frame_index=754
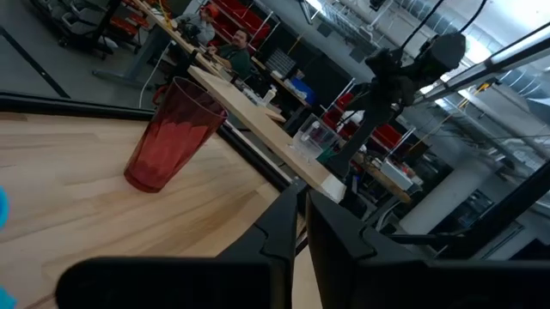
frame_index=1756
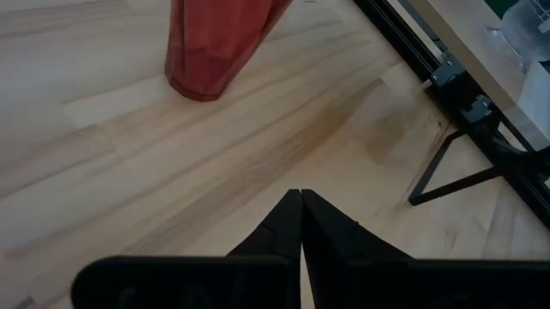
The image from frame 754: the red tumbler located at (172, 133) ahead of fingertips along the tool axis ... 26.7 cm
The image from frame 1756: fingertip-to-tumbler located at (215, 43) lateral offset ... left by 5.7 cm
